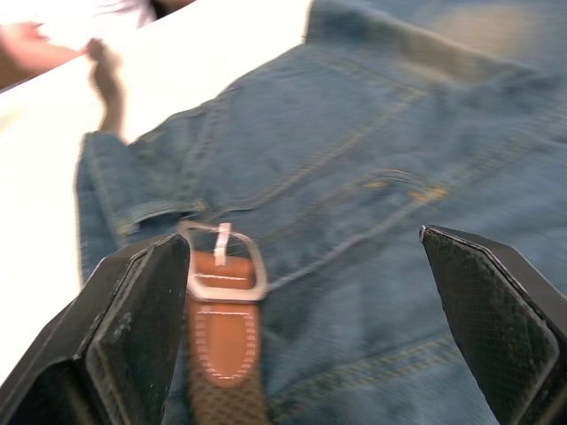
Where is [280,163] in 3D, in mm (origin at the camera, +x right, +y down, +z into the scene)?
(-2, -32, 251)

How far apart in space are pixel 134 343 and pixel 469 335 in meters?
0.073

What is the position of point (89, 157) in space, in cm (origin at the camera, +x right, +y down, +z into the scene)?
(-13.7, -3.5, 24.1)

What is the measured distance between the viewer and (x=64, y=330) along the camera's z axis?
0.186 feet

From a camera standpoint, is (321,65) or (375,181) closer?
(375,181)

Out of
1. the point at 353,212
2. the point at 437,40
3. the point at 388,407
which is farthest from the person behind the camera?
the point at 437,40

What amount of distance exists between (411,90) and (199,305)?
22.2 cm

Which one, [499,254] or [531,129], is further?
[531,129]

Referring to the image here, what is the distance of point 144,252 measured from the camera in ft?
0.247

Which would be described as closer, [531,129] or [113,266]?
[113,266]

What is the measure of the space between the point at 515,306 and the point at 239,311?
0.123 meters

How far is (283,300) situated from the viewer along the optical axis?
183 millimetres

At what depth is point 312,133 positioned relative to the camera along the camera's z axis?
10.41 inches

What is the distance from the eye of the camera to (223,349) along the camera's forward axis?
151 mm

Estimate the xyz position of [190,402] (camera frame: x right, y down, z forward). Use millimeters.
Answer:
(-39, 81, 140)

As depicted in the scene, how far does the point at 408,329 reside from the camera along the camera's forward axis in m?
0.159

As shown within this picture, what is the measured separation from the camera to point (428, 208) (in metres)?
0.196

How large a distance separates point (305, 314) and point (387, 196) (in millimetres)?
86

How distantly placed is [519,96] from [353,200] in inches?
5.47

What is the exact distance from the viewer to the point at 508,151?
8.05 inches

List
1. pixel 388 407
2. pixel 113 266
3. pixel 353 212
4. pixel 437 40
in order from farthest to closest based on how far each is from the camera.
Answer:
1. pixel 437 40
2. pixel 353 212
3. pixel 388 407
4. pixel 113 266

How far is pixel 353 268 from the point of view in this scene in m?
0.184

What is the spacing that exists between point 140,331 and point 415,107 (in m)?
0.247
